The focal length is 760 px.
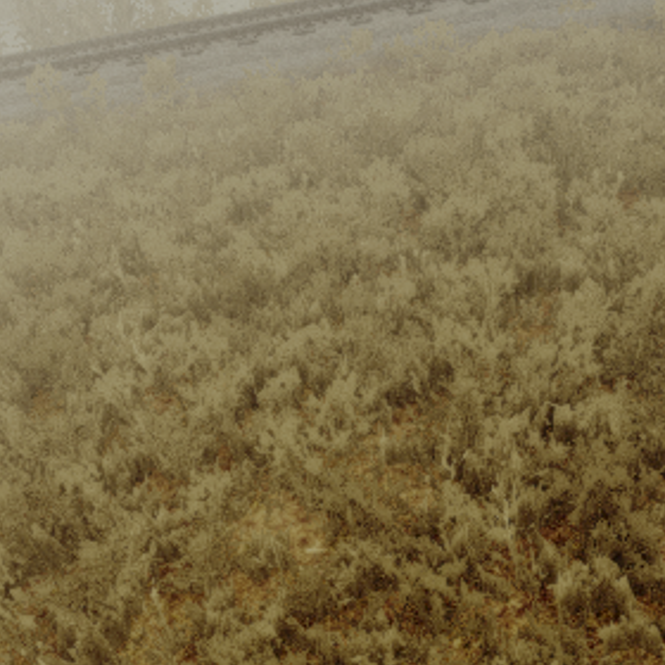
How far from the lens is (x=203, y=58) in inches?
552

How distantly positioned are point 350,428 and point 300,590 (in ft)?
4.67

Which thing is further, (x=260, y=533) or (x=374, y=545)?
(x=260, y=533)

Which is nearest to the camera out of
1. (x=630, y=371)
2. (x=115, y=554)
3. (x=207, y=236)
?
(x=115, y=554)

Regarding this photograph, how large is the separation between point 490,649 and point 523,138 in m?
7.34

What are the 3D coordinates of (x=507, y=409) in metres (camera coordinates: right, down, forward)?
(1.09, 0.53, 4.93)

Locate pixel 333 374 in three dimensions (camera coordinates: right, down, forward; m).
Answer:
(-0.01, 0.35, 5.77)

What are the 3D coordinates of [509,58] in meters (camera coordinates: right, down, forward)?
(2.44, -3.73, 11.87)

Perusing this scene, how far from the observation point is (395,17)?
46.7 ft

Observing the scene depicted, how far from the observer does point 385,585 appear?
4175mm

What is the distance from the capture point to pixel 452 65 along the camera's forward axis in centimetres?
1248

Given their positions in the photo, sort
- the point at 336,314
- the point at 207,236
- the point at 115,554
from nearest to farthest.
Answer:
1. the point at 115,554
2. the point at 336,314
3. the point at 207,236

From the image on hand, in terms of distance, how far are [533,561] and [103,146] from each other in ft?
28.2

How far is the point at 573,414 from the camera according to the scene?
16.2 ft

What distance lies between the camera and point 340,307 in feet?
22.1

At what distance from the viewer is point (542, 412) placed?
4.90 meters

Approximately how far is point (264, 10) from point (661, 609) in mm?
14471

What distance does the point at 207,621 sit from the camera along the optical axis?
152 inches

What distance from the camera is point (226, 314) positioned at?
7045mm

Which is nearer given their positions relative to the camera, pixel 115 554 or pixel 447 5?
pixel 115 554

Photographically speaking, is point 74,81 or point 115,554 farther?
point 74,81

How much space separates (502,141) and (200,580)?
6927mm

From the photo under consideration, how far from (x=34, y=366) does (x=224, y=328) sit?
1.58 metres
